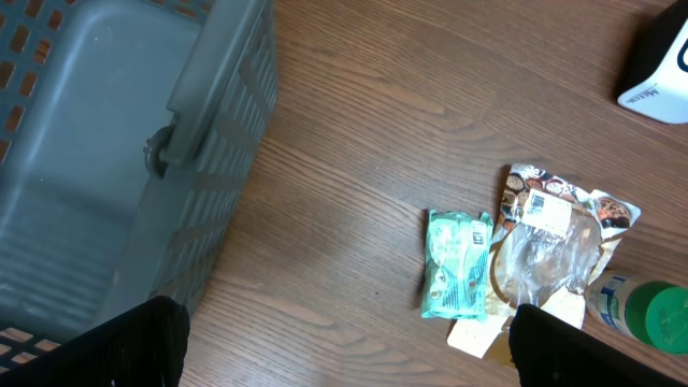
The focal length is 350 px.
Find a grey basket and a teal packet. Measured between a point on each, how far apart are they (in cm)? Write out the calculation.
Grey basket: pixel (134, 75), depth ≈ 38.2 cm
Teal packet: pixel (459, 232), depth ≈ 38.9 cm
Gap in the image plane ≈ 39.9 cm
Depth gap = 38.9 - 38.2 = 0.7 cm
Straight-line distance = sqrt(gap in the image plane^2 + depth gap^2) = sqrt(39.9^2 + 0.7^2) = 39.9 cm
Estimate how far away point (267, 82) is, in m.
0.31
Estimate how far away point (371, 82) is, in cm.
41.2
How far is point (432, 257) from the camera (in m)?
0.39
